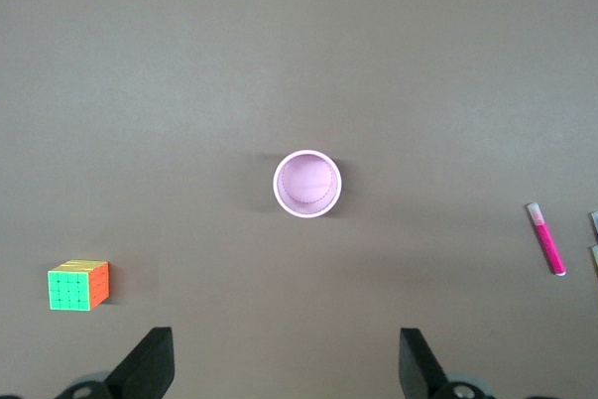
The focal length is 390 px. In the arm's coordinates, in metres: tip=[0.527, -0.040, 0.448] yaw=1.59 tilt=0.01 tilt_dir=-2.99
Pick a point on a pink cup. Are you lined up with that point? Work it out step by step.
Pink cup: pixel (306, 178)
Where the gripper would land: (305, 224)
Gap right in the picture ≈ 0.003 m
Gap up in the picture ≈ 0.074 m
Picture right, in the arm's axes = (cos(yaw), sin(yaw)) = (cos(1.59), sin(1.59)) = (-0.019, 1.000)
Picture up, in the arm's axes = (-sin(yaw), cos(yaw)) = (-1.000, -0.019)
Move = gap right × picture right + gap up × picture up = 0.003 × (-0.019, 1.000) + 0.074 × (-1.000, -0.019) = (-0.074, 0.002) m
Target = tip + move = (0.527, -0.040) + (-0.074, 0.002) = (0.453, -0.038) m
Distance to move = √((-0.074)² + 0.002²) = 0.074 m
Lined up (within 0.02 m)? 0.074 ≥ 0.02, so no
